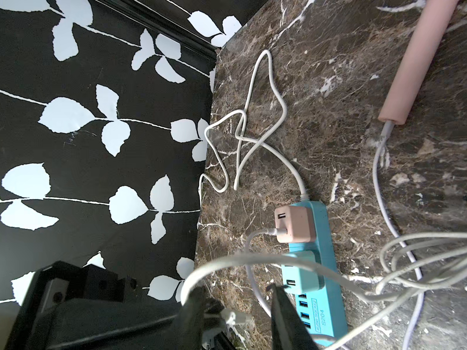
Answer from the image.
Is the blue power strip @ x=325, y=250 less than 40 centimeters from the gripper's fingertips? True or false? True.
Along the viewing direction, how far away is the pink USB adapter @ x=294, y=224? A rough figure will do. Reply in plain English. Looks like 23 centimeters.
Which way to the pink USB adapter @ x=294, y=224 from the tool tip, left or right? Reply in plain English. I'm going with right.
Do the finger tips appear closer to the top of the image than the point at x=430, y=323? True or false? True.
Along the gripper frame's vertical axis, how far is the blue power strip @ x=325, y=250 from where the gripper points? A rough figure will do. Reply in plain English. The up/down offset of the blue power strip @ x=325, y=250 from the tool axis, in gripper coordinates, is 10 centimeters down.
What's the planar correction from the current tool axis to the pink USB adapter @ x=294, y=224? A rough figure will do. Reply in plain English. Shift 7 centimeters to the right and 6 centimeters down.
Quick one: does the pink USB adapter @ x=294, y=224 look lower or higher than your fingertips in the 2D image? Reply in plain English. In the 2D image, the pink USB adapter @ x=294, y=224 appears higher than the fingertips.
